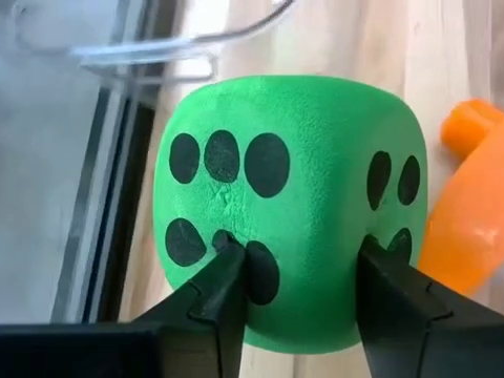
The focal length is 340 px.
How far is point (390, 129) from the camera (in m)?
0.10
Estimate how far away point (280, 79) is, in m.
0.09
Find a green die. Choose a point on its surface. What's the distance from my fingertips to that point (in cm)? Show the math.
Where the fingertips would meet: pixel (300, 252), depth ~ 11.0 cm
Green die: pixel (292, 162), depth ~ 8.5 cm
Forward = object depth - fingertip depth = 8.5 - 11.0 = -2.5 cm
Right of the fingertips ~ -0.4 cm
Down from the fingertips ~ -2.7 cm
Straight-line distance = sqrt(forward**2 + right**2 + down**2) = sqrt((-2.5)**2 + (-0.4)**2 + (-2.7)**2) = 3.7 cm
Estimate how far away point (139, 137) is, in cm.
24.3
